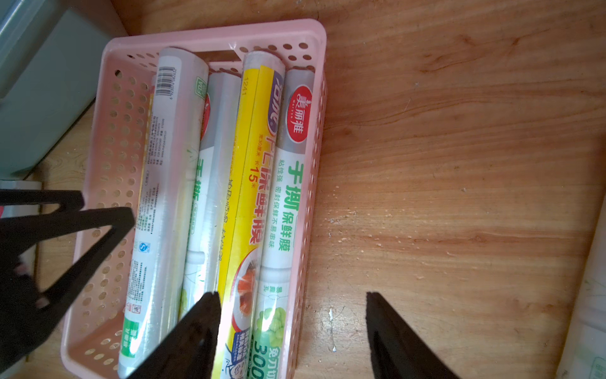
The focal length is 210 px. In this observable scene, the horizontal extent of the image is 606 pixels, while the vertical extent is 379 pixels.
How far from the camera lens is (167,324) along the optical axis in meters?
0.213

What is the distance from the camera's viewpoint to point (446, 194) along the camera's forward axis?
0.688 feet

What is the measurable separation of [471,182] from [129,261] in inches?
16.33

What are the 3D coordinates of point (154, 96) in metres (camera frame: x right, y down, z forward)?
(-0.146, -0.084, 0.217)

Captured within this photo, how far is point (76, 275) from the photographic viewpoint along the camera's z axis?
12.8 centimetres

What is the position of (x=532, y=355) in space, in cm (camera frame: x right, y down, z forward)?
(20.5, 13.8, 18.5)

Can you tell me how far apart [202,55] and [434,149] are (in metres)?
0.266

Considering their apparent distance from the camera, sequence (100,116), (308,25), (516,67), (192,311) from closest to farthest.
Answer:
(192,311)
(308,25)
(516,67)
(100,116)

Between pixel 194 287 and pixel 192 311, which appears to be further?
pixel 194 287

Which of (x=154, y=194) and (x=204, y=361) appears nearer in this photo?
(x=204, y=361)

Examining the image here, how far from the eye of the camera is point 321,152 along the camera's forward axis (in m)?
0.248

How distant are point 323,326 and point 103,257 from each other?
0.694ft

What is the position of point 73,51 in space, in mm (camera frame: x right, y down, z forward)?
(-303, -169, 286)

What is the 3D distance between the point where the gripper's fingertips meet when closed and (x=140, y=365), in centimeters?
5.7

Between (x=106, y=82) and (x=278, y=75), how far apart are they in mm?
207

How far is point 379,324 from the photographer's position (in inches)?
3.20

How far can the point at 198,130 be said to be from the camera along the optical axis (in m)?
0.231

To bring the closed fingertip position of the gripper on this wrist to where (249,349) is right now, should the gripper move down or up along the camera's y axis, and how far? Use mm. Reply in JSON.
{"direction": "down", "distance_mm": 92}

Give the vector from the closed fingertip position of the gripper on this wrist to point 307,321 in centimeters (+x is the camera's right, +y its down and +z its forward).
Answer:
(1.1, 9.4, 14.6)

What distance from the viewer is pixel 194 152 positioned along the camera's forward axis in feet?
0.746

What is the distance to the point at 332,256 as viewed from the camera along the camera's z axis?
9.36 inches

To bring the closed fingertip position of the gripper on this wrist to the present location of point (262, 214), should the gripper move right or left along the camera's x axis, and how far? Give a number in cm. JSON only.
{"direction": "left", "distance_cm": 3.2}

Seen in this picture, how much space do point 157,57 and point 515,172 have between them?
387 mm

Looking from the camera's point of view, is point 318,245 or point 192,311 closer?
point 192,311

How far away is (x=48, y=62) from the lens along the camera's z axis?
279 millimetres

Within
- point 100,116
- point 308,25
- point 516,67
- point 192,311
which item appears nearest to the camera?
point 192,311

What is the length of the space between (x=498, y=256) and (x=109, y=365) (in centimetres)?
40.8
